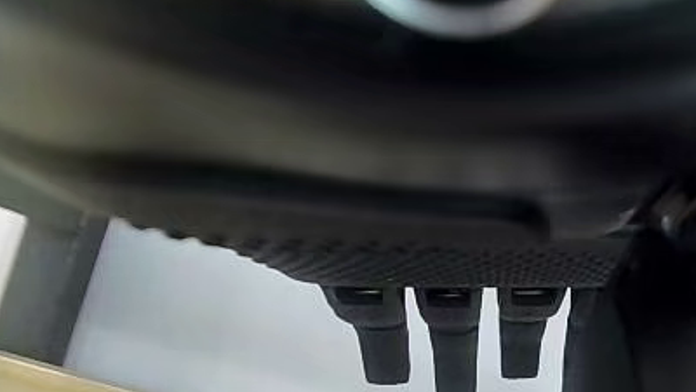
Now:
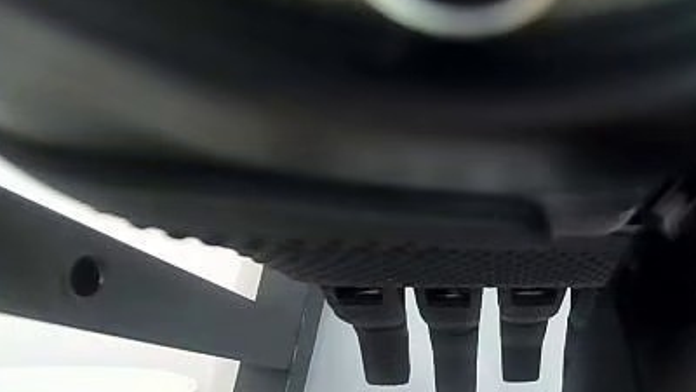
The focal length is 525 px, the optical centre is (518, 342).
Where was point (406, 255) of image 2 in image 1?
on the gripper
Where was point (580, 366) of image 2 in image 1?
on the gripper
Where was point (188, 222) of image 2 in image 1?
on the gripper
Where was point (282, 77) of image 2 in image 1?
on the gripper
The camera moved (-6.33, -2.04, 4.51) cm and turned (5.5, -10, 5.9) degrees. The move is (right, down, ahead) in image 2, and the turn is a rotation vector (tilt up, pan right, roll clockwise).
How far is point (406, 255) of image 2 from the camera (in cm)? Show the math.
Same point in image 1: it moves with the camera, so can't triangulate
Depth: about 7.8 cm
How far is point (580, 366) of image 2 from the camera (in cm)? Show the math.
Same point in image 1: it moves with the camera, so can't triangulate
Depth: about 6.5 cm
